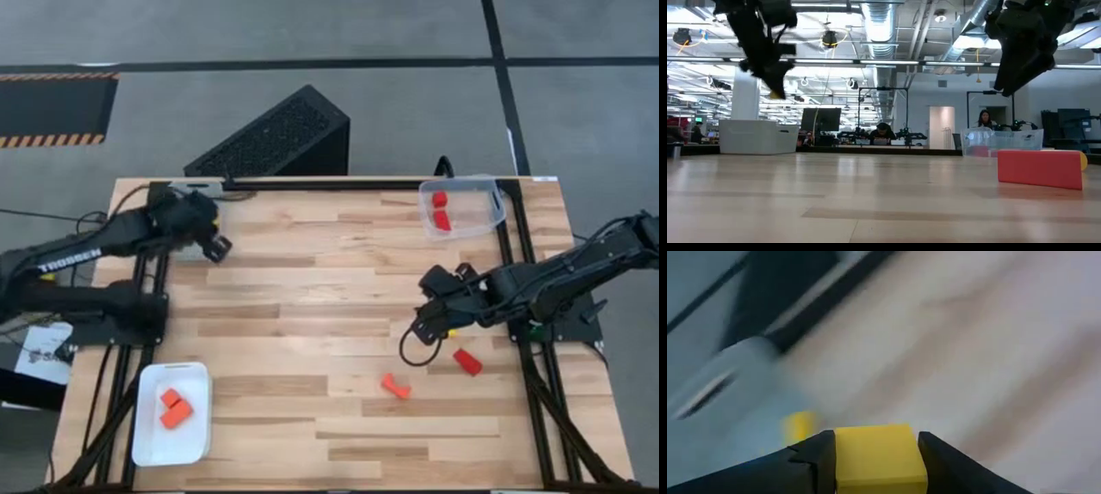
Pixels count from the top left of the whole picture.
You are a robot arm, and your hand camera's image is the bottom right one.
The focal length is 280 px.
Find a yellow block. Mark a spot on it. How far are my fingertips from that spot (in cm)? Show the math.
Where the fingertips would meet: at (875, 447), depth ≈ 11.0 cm
Yellow block: at (878, 472), depth ≈ 8.9 cm
Forward = object depth - fingertip depth = 8.9 - 11.0 = -2.1 cm
Right of the fingertips ≈ -0.1 cm
Down from the fingertips ≈ 0.5 cm
Distance = √(forward² + right² + down²) = √((-2.1)² + (-0.1)² + 0.5²) = 2.2 cm
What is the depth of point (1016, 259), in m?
0.28
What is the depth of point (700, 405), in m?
0.25
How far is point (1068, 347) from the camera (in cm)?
24.6
